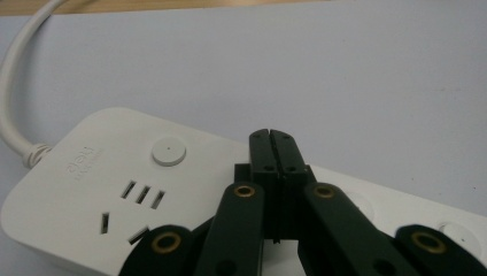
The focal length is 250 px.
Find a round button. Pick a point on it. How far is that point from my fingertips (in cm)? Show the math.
Where the fingertips would meet: at (264, 154), depth ~ 11.4 cm
Round button: at (169, 148), depth ~ 10.9 cm
Ahead = object depth - fingertip depth = 10.9 - 11.4 = -0.5 cm
Right of the fingertips ~ -4.2 cm
Down from the fingertips ~ -0.3 cm
Total distance = sqrt(ahead**2 + right**2 + down**2) = sqrt((-0.5)**2 + (-4.2)**2 + (-0.3)**2) = 4.2 cm
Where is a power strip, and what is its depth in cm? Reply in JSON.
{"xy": [134, 175], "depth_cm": 10.2}
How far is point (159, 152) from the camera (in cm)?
10.7
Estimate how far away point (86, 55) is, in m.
0.19
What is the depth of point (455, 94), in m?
0.22
